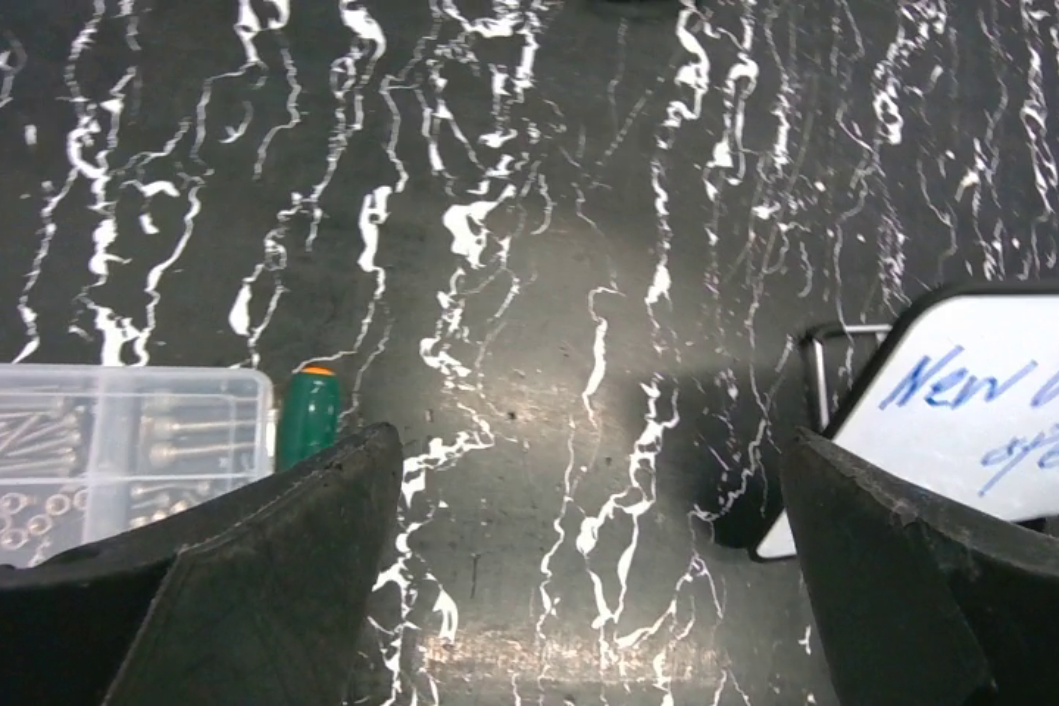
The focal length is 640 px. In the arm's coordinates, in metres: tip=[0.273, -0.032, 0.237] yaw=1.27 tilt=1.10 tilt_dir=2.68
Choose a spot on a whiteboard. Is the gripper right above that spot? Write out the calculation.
Whiteboard: pixel (1037, 393)
Spot straight below the gripper: (469, 463)
Offset right in the picture: about 0.253 m
Offset up in the picture: about 0.034 m
Picture right, in the arm's axes = (cos(yaw), sin(yaw)) = (cos(1.27), sin(1.27)) = (0.296, 0.955)
Picture up, in the arm's axes = (-sin(yaw), cos(yaw)) = (-0.955, 0.296)
Move = offset right * picture right + offset up * picture up = 0.253 * (0.296, 0.955) + 0.034 * (-0.955, 0.296) = (0.042, 0.252) m
Target = tip + move = (0.273, -0.032) + (0.042, 0.252) = (0.315, 0.220) m
Length of the move = sqrt(0.042^2 + 0.252^2) = 0.255 m
Lined up (within 0.02 m)? 0.255 >= 0.02, so no
